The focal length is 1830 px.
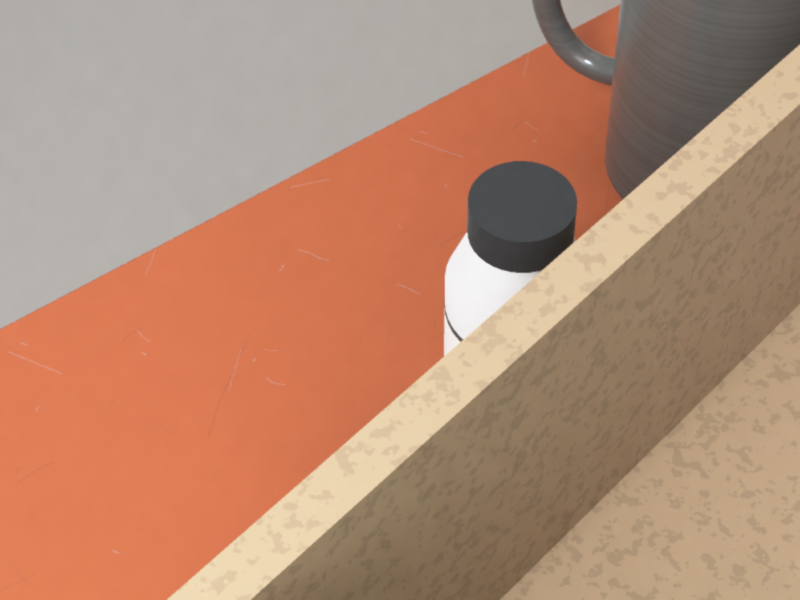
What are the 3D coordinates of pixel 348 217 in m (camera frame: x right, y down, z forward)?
(-0.018, -0.029, 0.644)

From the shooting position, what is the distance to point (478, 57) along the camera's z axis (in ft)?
5.47

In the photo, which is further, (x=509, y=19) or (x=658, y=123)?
(x=509, y=19)

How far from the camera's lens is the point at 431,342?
0.61 metres

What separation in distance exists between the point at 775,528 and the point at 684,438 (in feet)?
0.14

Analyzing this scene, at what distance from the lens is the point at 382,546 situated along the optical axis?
0.45 meters

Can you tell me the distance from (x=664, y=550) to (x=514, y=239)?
0.12 meters

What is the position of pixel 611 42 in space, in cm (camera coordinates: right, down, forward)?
(8.1, -9.8, 69.8)

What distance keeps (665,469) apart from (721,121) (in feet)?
0.40

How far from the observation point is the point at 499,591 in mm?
539

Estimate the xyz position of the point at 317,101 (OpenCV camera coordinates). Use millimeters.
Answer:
(-74, -177, 1634)

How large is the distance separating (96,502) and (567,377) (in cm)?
16.8

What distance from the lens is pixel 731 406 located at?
586 millimetres

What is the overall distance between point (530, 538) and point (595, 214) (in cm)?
15.1

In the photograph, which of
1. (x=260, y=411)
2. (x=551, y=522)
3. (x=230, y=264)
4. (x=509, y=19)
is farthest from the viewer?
(x=509, y=19)

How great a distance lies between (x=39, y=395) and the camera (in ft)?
1.96

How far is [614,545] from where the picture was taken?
1.819 ft

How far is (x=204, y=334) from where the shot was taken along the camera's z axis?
0.61 meters

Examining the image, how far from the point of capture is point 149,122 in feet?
5.32

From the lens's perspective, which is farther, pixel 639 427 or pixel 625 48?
pixel 625 48

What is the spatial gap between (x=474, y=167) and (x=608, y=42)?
8.3 cm

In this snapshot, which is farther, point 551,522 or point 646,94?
point 646,94

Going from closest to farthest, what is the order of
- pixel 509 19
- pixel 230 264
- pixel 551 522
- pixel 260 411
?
pixel 551 522 → pixel 260 411 → pixel 230 264 → pixel 509 19
